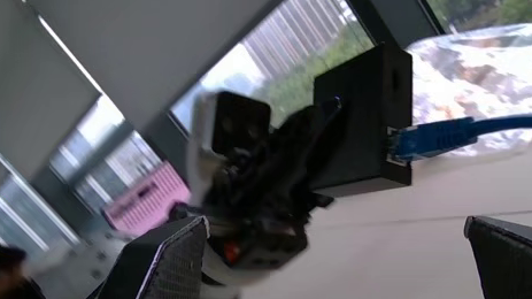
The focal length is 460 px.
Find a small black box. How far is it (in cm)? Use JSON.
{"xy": [371, 84], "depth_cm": 17.3}
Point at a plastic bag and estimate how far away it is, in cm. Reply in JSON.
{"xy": [482, 73], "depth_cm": 51.5}
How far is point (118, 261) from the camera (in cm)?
7.4
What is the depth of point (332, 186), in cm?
18.4
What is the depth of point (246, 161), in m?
0.215
